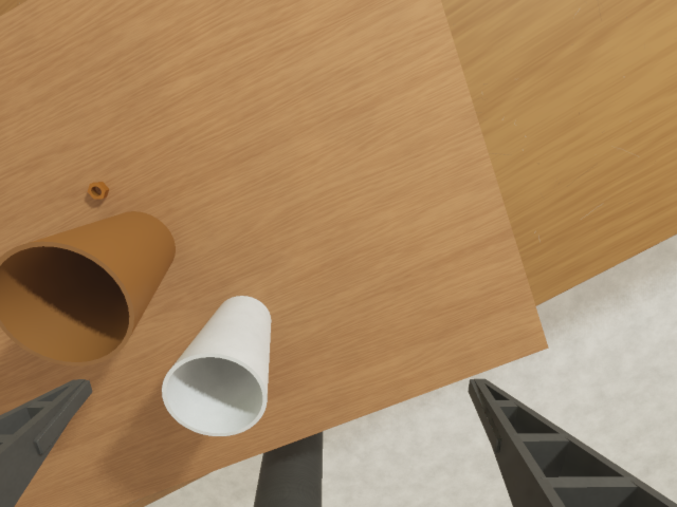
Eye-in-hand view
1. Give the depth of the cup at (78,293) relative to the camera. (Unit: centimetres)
31.3cm
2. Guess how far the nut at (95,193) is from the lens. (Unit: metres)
0.335m
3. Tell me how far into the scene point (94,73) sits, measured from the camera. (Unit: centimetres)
30.5cm
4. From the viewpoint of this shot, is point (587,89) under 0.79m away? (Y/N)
Y
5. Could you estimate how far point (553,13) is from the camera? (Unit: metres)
0.297m
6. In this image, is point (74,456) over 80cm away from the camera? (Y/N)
N
